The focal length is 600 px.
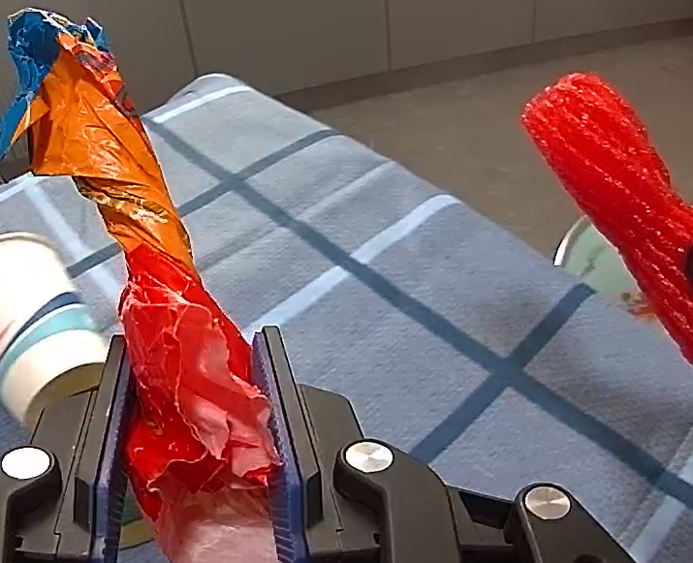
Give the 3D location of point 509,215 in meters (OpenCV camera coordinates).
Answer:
(0.307, -0.113, 1.088)

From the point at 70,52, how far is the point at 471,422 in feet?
0.716

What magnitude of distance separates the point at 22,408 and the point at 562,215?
40.64 inches

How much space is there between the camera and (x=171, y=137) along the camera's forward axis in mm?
415

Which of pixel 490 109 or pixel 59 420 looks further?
pixel 490 109

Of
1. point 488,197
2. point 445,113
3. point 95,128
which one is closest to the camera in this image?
point 95,128

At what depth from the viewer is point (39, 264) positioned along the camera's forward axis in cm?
26.0

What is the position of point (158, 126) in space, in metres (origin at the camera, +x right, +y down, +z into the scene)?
(-0.140, -0.117, 0.424)

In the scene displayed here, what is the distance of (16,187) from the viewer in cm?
37.6

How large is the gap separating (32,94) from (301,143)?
286 mm

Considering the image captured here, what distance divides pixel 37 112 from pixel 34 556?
11.1 centimetres

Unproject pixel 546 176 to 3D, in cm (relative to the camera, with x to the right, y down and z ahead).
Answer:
(41.1, -19.4, 115.5)

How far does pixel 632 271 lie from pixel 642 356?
0.111m

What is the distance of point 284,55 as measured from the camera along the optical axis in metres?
1.182

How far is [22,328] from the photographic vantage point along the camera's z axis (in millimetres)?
231

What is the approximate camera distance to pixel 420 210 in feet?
1.172

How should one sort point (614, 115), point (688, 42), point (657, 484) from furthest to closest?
point (688, 42) → point (657, 484) → point (614, 115)

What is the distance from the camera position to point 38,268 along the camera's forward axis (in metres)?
0.256

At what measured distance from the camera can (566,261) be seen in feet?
1.509

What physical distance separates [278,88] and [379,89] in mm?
243

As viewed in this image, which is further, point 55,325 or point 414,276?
point 414,276

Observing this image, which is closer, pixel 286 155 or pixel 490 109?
pixel 286 155

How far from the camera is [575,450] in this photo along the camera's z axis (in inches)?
9.72
